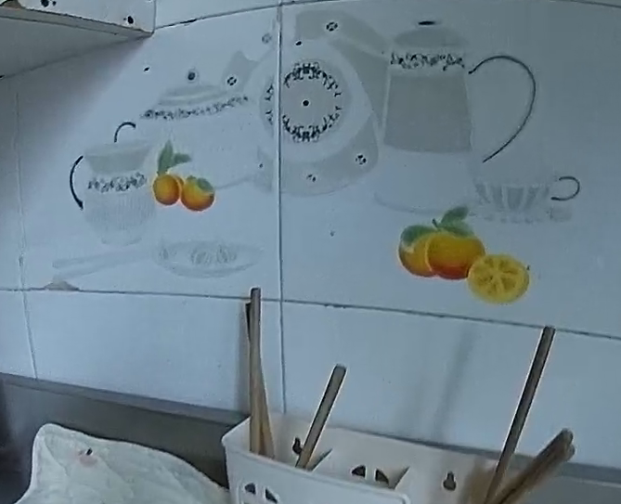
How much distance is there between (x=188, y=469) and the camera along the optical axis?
0.497 metres

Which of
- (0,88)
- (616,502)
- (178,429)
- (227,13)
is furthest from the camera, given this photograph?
(0,88)

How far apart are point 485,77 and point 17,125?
0.475 metres

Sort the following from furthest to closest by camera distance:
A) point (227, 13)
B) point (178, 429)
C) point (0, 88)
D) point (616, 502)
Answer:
1. point (0, 88)
2. point (178, 429)
3. point (227, 13)
4. point (616, 502)

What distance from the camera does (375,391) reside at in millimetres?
460

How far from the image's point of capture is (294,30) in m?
0.442

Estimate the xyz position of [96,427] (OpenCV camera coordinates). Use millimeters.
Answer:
(-234, 177, 566)

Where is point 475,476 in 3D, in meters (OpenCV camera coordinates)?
(0.114, 0.150, 0.357)

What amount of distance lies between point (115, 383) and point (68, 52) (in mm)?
347

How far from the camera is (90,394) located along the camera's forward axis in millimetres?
572

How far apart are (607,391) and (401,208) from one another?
211 mm

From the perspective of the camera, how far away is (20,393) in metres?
0.618

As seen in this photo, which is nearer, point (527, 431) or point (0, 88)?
point (527, 431)

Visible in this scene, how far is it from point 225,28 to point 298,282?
0.231 meters

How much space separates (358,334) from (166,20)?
1.086ft

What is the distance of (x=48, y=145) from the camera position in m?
0.555

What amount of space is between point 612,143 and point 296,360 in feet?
1.017

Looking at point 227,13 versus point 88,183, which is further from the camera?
point 88,183

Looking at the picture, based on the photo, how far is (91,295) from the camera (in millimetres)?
562

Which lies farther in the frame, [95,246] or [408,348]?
[95,246]

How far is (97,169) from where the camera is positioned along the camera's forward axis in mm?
534

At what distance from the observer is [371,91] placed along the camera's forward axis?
1.402 ft

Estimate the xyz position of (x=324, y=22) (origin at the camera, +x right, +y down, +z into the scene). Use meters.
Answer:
(0.008, -0.186, 0.433)
